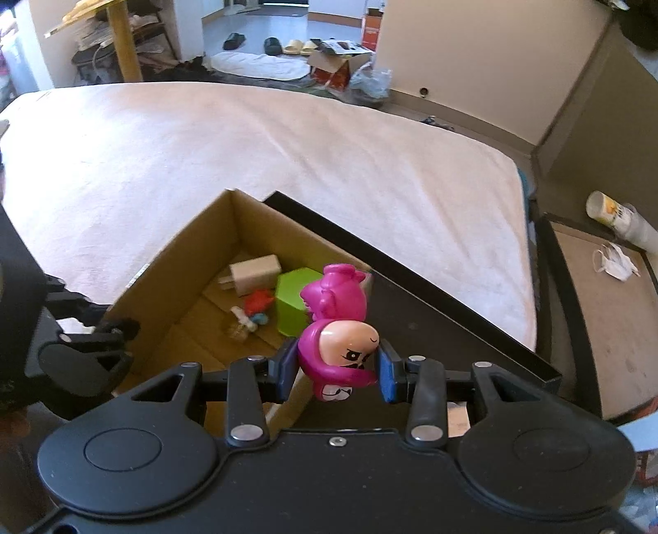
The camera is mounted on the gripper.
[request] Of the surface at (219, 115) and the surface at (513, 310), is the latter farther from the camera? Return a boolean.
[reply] false
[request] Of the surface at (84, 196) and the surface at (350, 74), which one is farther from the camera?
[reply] the surface at (350, 74)
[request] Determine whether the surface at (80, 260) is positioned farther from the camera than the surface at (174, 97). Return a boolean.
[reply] false
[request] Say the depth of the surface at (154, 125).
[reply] 0.434 metres
